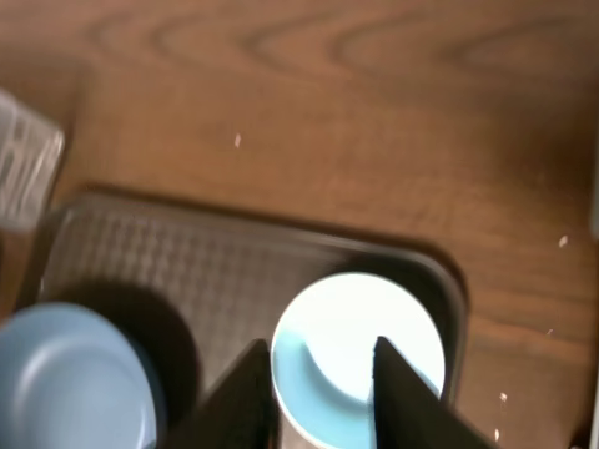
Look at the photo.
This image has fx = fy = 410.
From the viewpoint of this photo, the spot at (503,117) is 33.3 cm away.
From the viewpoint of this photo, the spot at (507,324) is 30.2 cm away.
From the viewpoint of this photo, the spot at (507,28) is 34.7 cm away.
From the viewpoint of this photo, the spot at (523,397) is 29.0 cm away.
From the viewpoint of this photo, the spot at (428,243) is 32.8 cm away.
